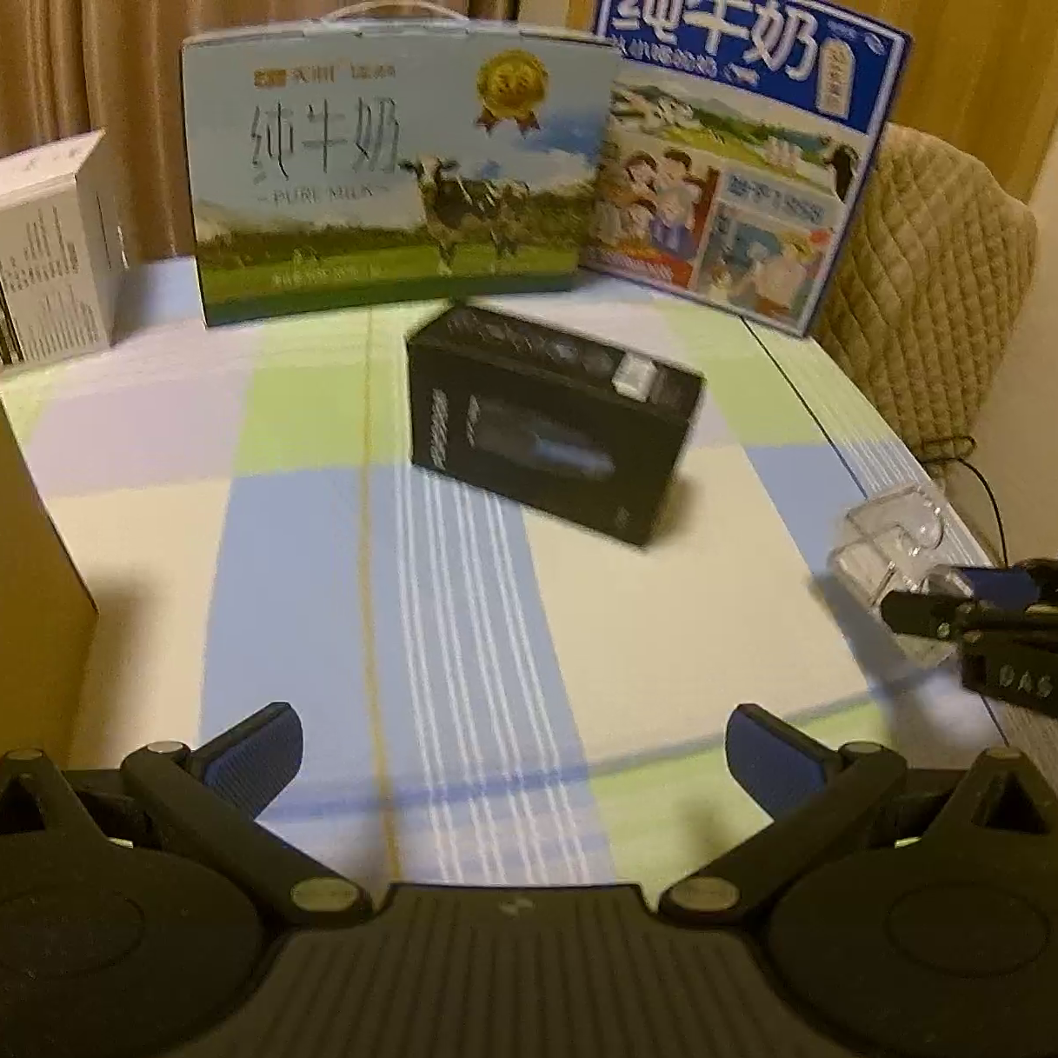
Operator: Range to the black box (m)?
Robot: Measured from the camera, the black box is 0.270 m away.
Operator: Width of the black box please. (in m)
Robot: Width-wise, the black box comes in at 0.083 m.
Operator: Next: overall length of the black box. (in m)
Robot: A ruler laid along the black box would read about 0.124 m.
